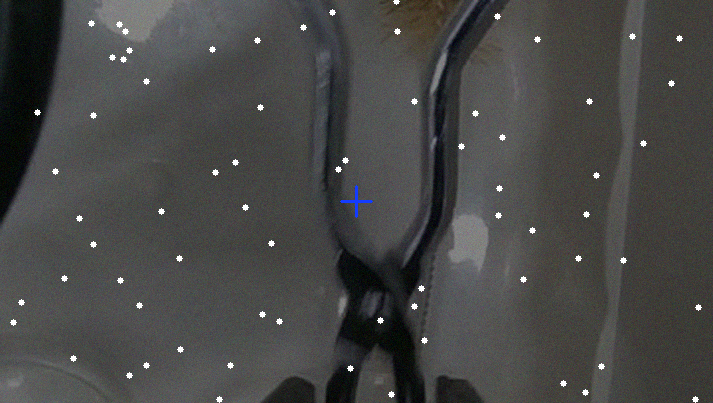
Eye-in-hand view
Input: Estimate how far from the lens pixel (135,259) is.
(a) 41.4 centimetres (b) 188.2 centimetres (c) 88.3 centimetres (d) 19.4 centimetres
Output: (d) 19.4 centimetres
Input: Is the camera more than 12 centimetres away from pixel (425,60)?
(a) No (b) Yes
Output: (b) Yes
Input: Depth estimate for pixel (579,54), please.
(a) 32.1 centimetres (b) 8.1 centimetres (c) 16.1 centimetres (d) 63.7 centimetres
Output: (c) 16.1 centimetres
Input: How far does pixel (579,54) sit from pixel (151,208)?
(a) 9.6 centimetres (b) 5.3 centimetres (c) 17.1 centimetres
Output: (a) 9.6 centimetres
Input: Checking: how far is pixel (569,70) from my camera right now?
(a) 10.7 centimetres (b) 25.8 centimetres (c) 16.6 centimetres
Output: (c) 16.6 centimetres
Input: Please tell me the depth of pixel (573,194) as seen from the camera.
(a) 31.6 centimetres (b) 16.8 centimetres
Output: (b) 16.8 centimetres
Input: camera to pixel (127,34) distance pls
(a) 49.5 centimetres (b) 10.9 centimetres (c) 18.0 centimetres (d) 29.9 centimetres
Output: (c) 18.0 centimetres
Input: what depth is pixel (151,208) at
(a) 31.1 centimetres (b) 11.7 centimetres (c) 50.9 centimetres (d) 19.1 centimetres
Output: (d) 19.1 centimetres
